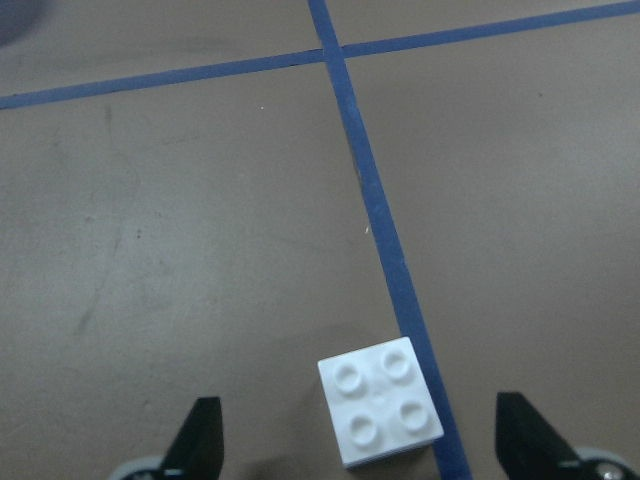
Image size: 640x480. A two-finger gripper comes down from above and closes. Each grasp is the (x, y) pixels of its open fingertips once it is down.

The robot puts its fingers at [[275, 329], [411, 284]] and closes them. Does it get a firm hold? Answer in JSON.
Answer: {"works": false, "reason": "misses"}

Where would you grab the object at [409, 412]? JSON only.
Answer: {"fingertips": [[297, 427], [450, 383]]}

